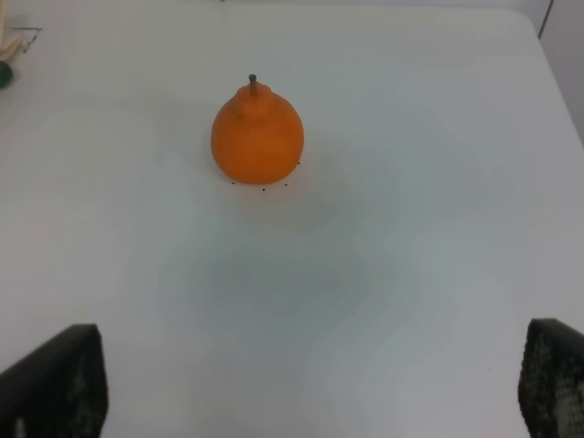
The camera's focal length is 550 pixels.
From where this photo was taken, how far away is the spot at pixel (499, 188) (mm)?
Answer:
Roughly 492mm
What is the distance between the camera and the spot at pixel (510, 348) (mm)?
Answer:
Roughly 394mm
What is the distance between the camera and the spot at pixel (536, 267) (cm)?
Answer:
Roughly 43.6cm
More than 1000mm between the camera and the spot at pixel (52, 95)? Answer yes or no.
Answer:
No
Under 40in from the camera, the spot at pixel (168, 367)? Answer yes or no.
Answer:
Yes
